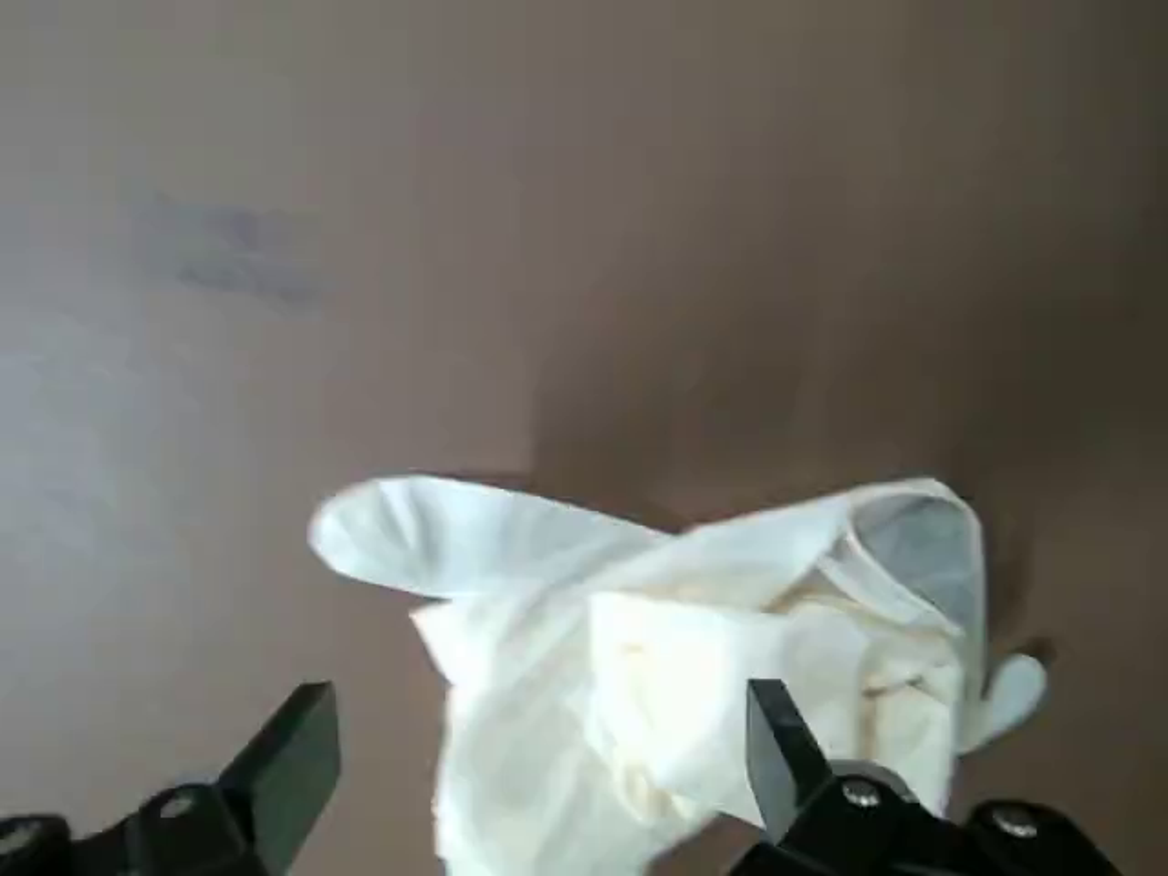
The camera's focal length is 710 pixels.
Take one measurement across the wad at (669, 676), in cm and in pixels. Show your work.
True span ≈ 16.6 cm
Opposite edges: (444, 676), (1046, 676)
Apparent span = 1046 - 444 = 602 px
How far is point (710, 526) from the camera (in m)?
0.178
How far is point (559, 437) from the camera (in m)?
0.173
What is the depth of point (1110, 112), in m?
0.153
